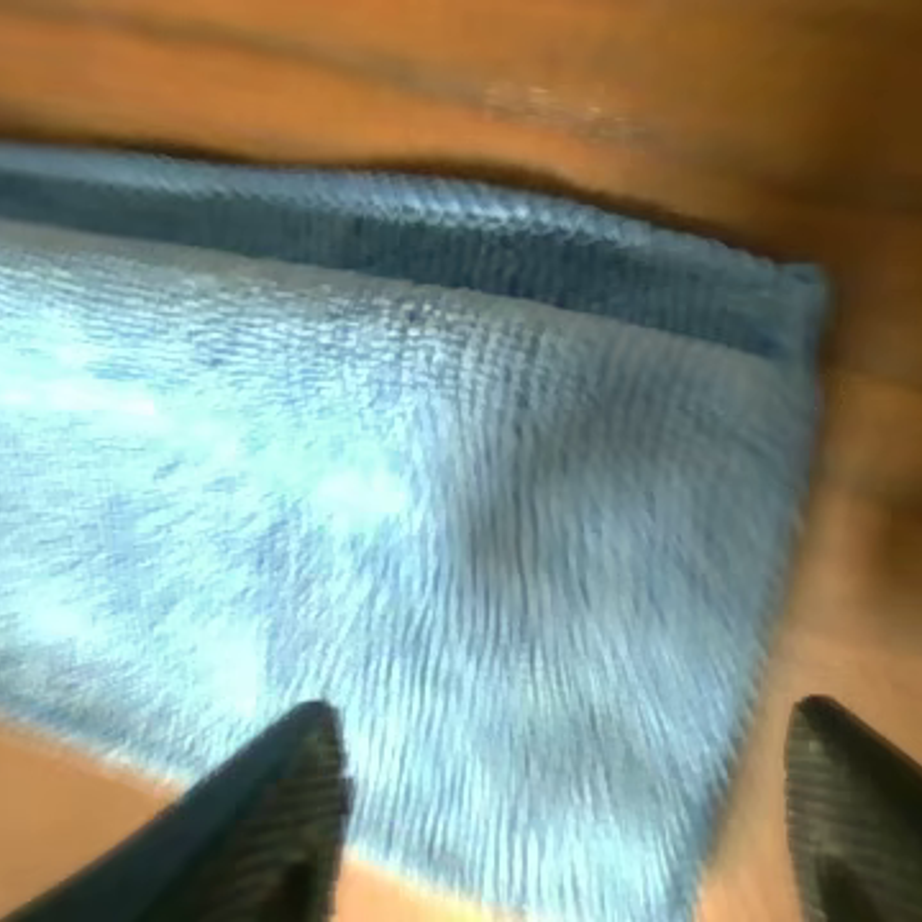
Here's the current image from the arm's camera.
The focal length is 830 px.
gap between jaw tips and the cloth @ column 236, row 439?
7.0 centimetres

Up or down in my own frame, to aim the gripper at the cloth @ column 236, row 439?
up

